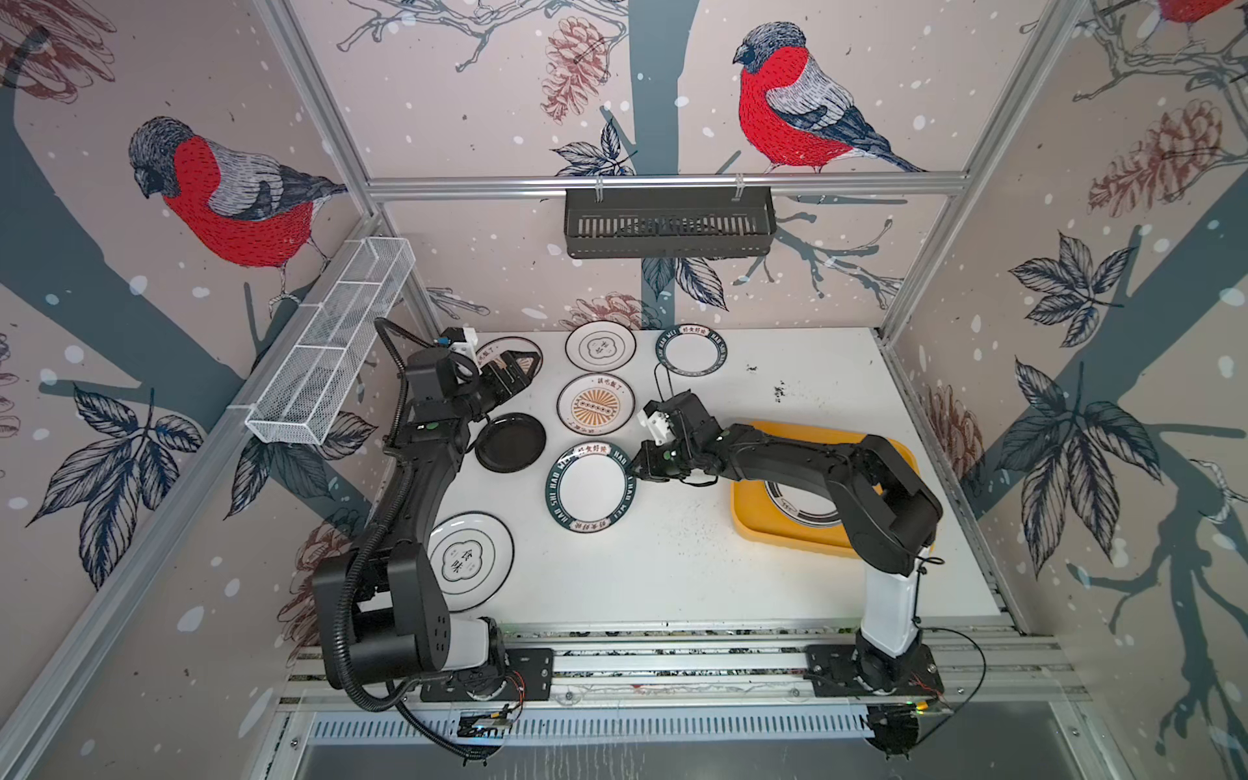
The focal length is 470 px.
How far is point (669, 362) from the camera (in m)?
1.150
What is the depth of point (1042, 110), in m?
0.803
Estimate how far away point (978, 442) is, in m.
0.936
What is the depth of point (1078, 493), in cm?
71.6
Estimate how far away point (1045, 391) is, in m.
0.770
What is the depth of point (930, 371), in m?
1.107
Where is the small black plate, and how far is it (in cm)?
(508, 444), 100.3 cm
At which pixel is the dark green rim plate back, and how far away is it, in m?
(690, 350), 1.189 m
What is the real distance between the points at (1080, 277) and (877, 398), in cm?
46.0
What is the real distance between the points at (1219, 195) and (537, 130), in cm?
94.4
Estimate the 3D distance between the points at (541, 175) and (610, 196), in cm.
14.8
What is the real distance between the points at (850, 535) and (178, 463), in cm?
81.1
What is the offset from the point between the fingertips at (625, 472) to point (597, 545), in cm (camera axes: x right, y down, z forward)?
-5.1, 13.0, -2.5
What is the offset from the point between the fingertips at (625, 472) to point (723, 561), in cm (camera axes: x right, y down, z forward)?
17.9, 15.4, -4.2
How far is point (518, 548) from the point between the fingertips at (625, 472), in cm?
24.3
